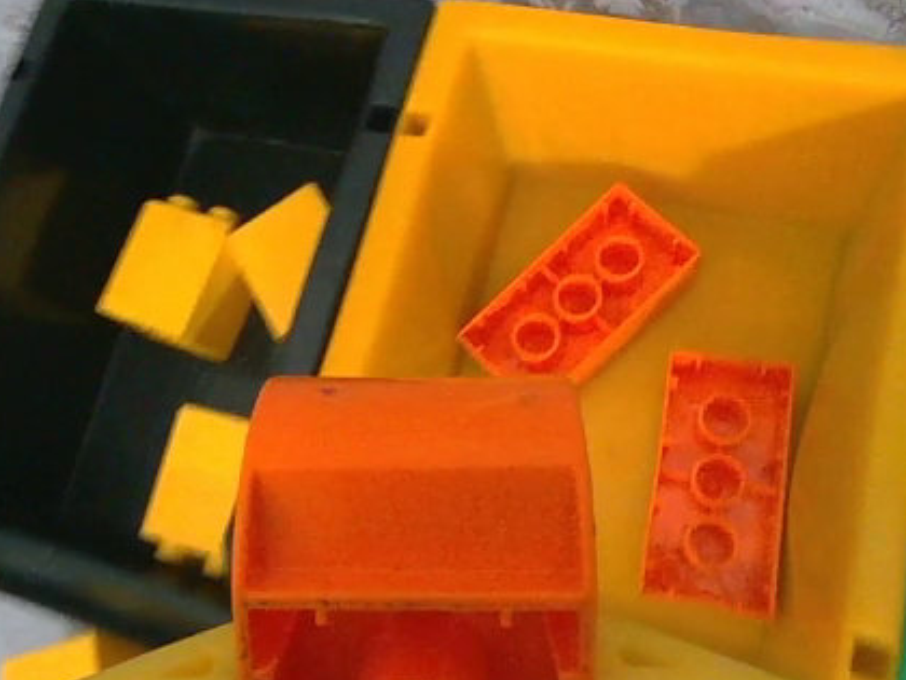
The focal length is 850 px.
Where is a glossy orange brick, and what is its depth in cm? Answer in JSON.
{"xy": [712, 549], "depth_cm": 20.9}
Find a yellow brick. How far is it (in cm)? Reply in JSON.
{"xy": [199, 471], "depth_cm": 23.9}
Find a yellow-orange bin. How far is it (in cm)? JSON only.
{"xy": [814, 160], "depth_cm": 20.6}
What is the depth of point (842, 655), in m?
0.15
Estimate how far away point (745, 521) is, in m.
0.21
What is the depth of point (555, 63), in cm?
20.1
